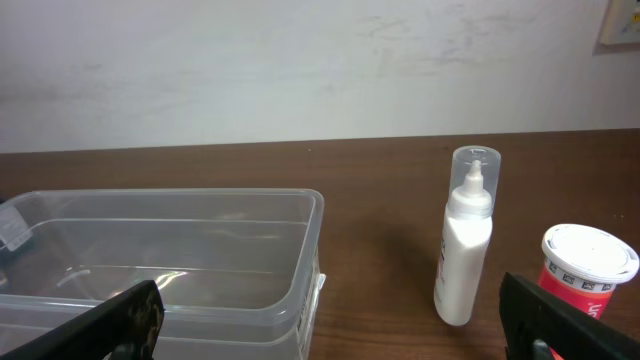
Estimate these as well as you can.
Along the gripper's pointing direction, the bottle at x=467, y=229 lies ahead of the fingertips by 11.5 centimetres.
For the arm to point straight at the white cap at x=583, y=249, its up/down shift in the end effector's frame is 4.3 centimetres down.
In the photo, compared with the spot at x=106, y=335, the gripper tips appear higher.
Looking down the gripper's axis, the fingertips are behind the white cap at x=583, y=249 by 8.2 centimetres.
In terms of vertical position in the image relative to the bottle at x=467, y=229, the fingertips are further down.
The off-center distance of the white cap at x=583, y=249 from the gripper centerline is 15.4 centimetres right.
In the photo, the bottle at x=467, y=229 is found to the right of the gripper.
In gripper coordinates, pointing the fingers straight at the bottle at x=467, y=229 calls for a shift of 10.2 centimetres right and 5.2 centimetres down.
